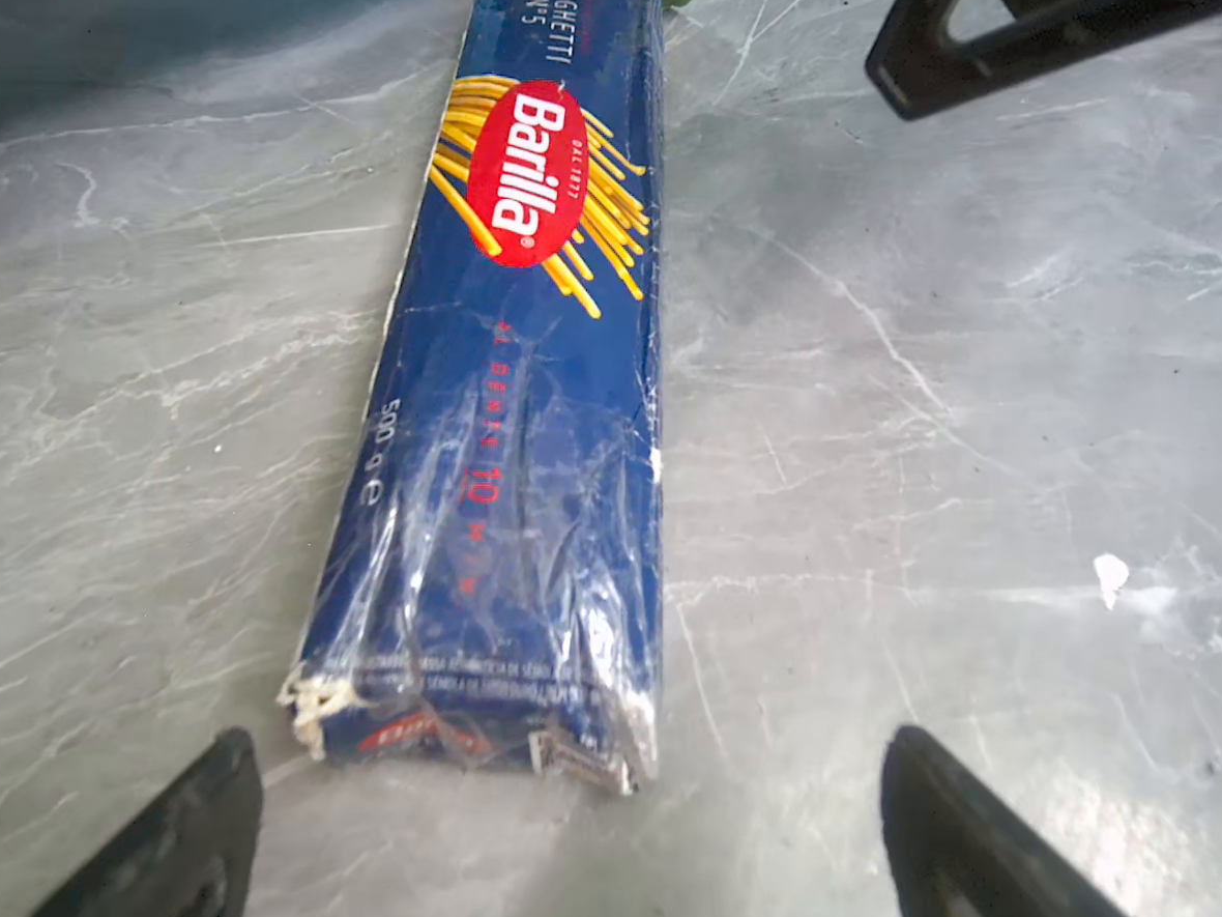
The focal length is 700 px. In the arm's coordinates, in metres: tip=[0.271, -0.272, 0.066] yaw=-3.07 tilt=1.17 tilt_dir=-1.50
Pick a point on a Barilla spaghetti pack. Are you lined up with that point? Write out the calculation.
Barilla spaghetti pack: at (484, 628)
Going straight down, the gripper lands at: (566, 845)
Offset right in the image ≈ -0.014 m
Offset up in the image ≈ 0.024 m
Image right, in the arm's axes = (cos(yaw), sin(yaw)) = (cos(-3.07), sin(-3.07)) = (-0.997, -0.072)
Image up, in the arm's axes = (-sin(yaw), cos(yaw)) = (0.072, -0.997)
Move = offset right × image right + offset up × image up = -0.014 × (-0.997, -0.072) + 0.024 × (0.072, -0.997) = (0.016, -0.023) m
Target = tip + move = (0.271, -0.272) + (0.016, -0.023) = (0.287, -0.295) m
Length of the move = √(0.016² + (-0.023)²) = 0.028 m
Lined up (within 0.02 m)? 0.028 ≥ 0.02, so no
